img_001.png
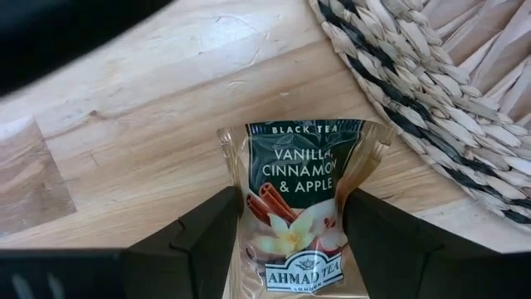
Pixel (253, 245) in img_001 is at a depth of 3.9 inches.
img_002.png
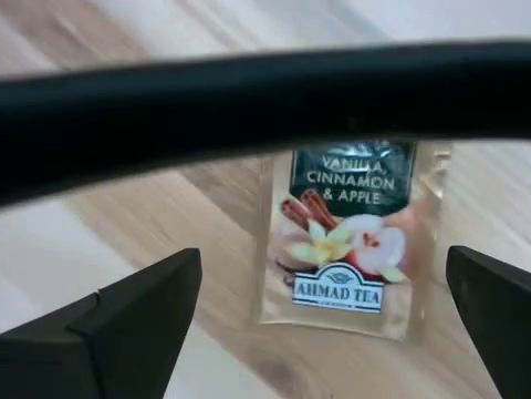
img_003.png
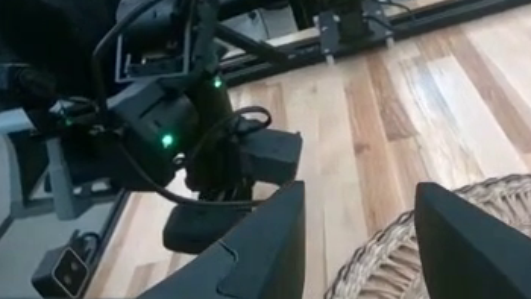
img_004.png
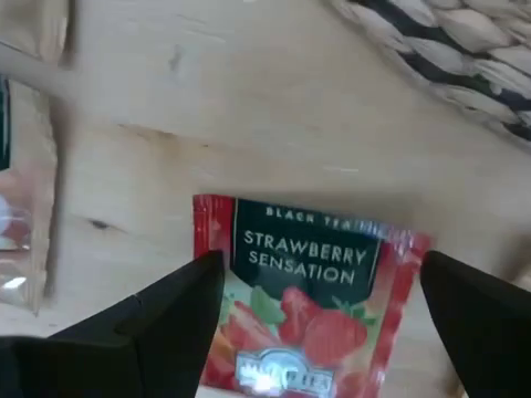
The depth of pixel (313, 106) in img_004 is 3.2 inches.
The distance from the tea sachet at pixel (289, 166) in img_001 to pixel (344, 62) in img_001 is 1.7 inches.
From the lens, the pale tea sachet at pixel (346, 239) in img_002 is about 5.3 inches away.
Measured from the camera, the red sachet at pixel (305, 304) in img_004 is 4.0 inches away.
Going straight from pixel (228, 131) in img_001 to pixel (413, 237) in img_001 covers 2.5 inches.
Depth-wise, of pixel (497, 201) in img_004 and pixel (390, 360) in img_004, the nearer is pixel (497, 201) in img_004.
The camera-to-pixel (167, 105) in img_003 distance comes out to 15.7 inches.
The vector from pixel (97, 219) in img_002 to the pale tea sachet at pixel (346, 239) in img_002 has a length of 4.1 inches.
